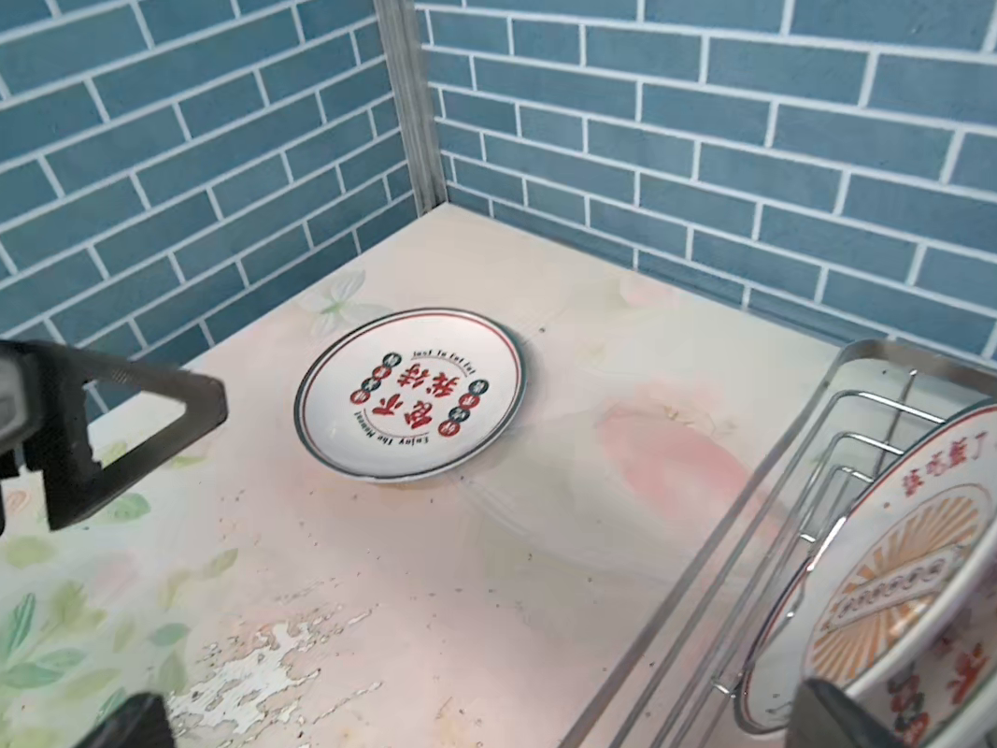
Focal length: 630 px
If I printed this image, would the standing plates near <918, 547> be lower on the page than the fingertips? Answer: No.
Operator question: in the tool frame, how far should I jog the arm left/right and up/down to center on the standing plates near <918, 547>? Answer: It's 17.7 cm right and 8.4 cm down in the gripper's frame.
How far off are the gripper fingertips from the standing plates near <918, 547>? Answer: 23.3 cm in a straight line.
